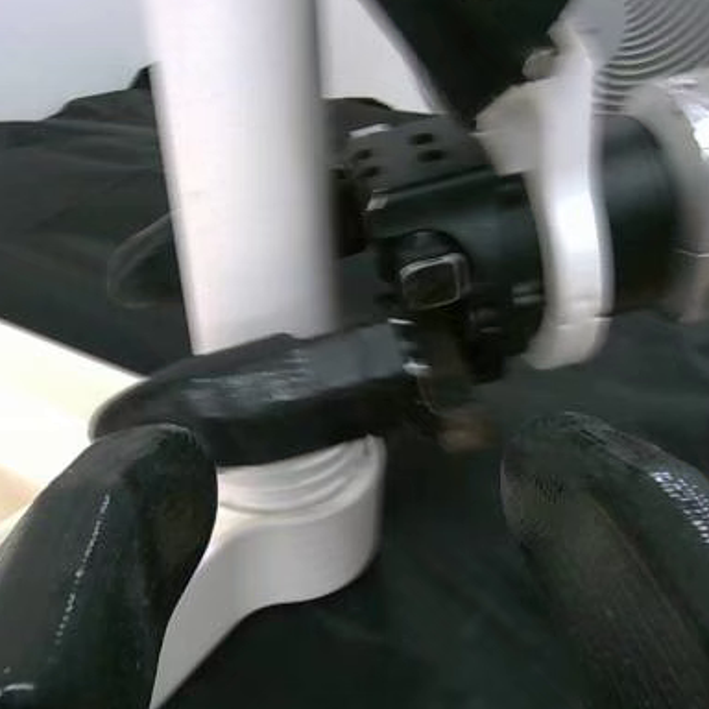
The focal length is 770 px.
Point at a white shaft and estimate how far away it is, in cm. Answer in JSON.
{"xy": [233, 23], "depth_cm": 15.8}
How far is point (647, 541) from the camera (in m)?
0.069
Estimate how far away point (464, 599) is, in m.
0.248
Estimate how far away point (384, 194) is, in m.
0.166
